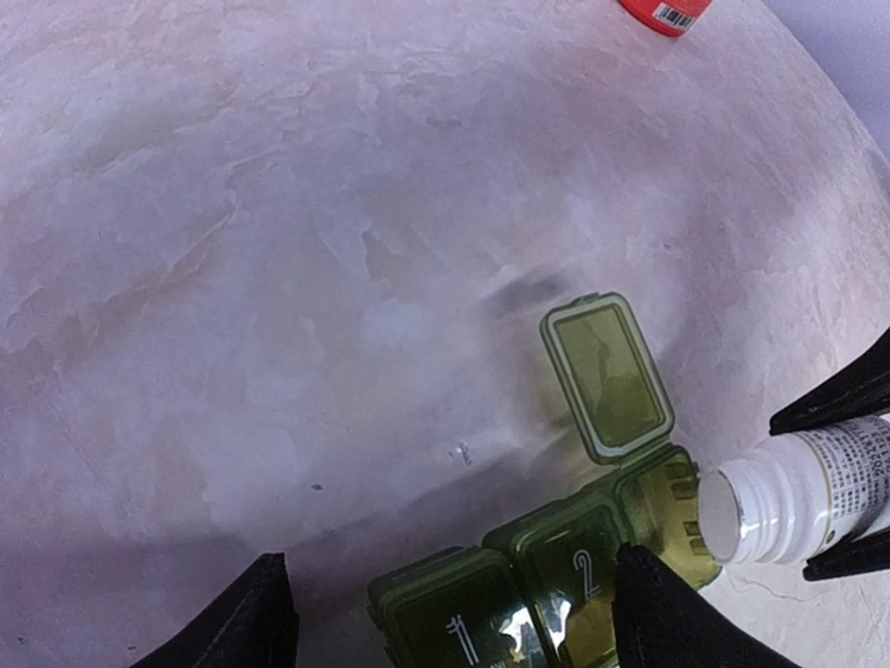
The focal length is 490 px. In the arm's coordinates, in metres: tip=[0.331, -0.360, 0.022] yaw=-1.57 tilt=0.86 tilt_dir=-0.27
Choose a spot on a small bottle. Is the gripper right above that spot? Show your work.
Small bottle: pixel (808, 490)
Spot straight below the gripper: (452, 577)
Error right in the picture ≈ 0.070 m
Error up in the picture ≈ 0.011 m
Picture right, in the arm's axes = (cos(yaw), sin(yaw)) = (cos(-1.57), sin(-1.57)) = (0.001, -1.000)
Picture up, in the arm's axes = (-sin(yaw), cos(yaw)) = (1.000, 0.001)
Move = error right × picture right + error up × picture up = 0.070 × (0.001, -1.000) + 0.011 × (1.000, 0.001) = (0.011, -0.070) m
New position = tip + move = (0.331, -0.360) + (0.011, -0.070) = (0.342, -0.430) m
Distance to move = √(0.011² + (-0.070)²) = 0.071 m
Lined up (within 0.02 m)? 0.071 ≥ 0.02, so no
